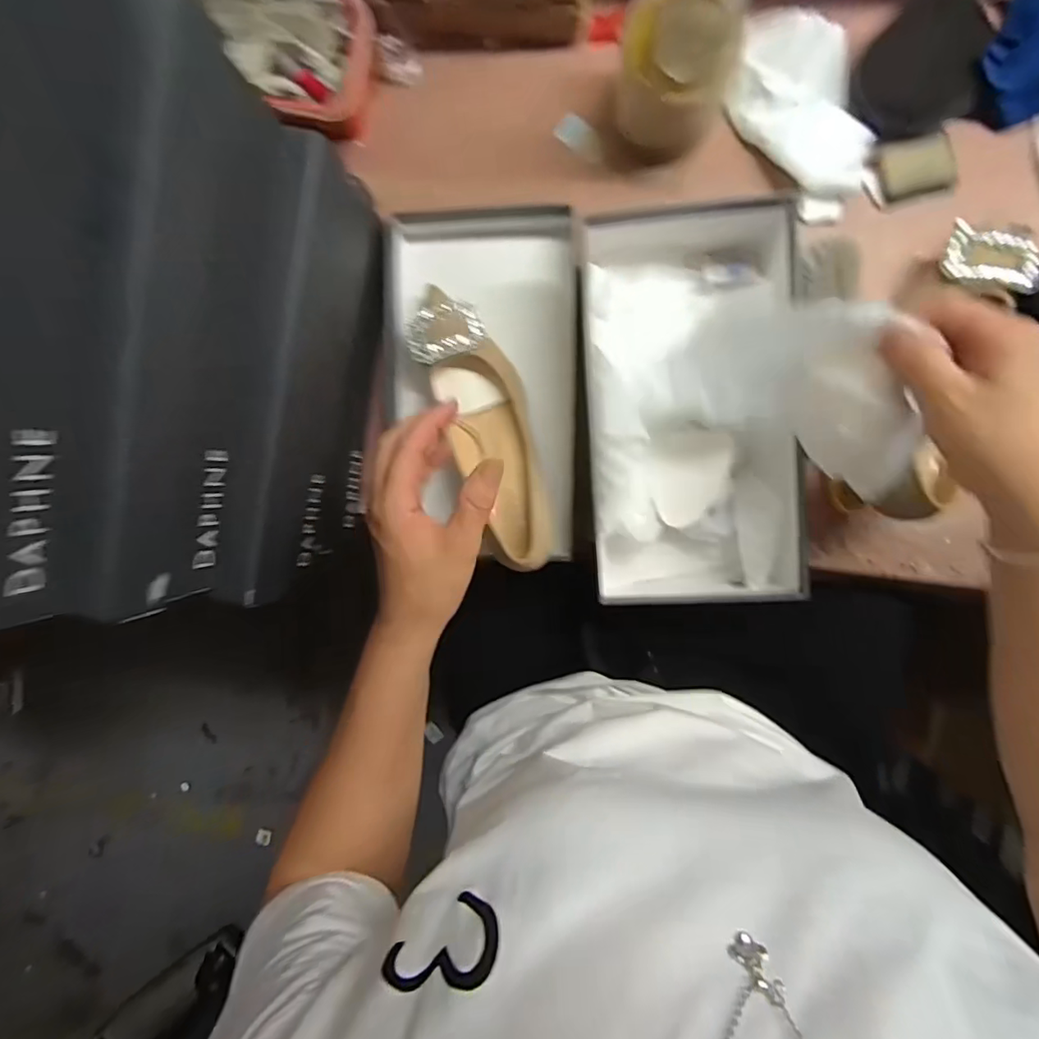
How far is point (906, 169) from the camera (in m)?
0.45
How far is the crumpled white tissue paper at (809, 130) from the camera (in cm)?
45.2
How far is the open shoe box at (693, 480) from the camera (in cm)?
45.0
